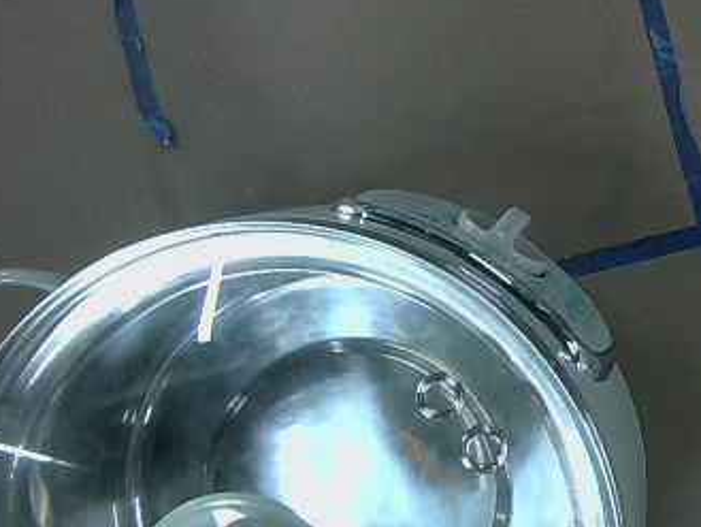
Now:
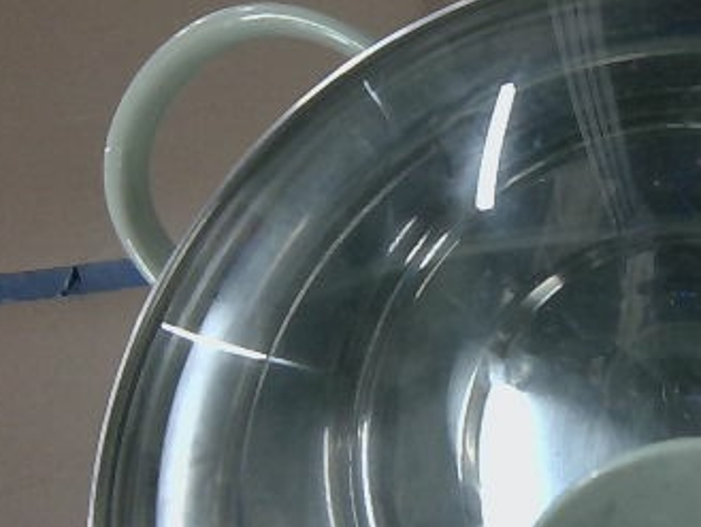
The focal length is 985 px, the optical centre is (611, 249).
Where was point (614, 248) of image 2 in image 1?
[286, 364]
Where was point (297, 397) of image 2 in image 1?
[61, 495]
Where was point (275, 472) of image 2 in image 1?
out of view
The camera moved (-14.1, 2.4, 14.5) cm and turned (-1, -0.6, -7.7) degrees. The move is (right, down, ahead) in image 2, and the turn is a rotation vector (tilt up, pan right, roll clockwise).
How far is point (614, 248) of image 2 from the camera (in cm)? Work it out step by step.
Same point in image 1: (286, 364)
Lens distortion: small
Corrected for the turn = (286, 364) rotated by (1, 0.6, 7.7) degrees = (287, 303)
Disparity in x = 287 - 614 = -327 px
Pixels from centre = 287 - 611 = -324 px
Depth = (focal length × move right - pixels from centre × move ahead) / disparity = (985 × (-14.1) - (-324) × 14.5) / (-327) = (-13888.5 - (-4698)) / (-327) = -9190.5 / (-327) = 28.1 cm
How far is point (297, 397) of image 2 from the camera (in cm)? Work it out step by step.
Same point in image 1: (61, 495)
Lens distortion: small
Corrected for the turn = (61, 495) rotated by (1, 0.6, 7.7) degrees = (50, 401)
Disparity in x = 50 - 297 = -247 px
Pixels from centre = 50 - 611 = -561 px
Depth = (focal length × move right - pixels from centre × move ahead) / disparity = (985 × (-14.1) - (-561) × 14.5) / (-247) = (-13888.5 - (-8134.5)) / (-247) = -5754 / (-247) = 23.3 cm
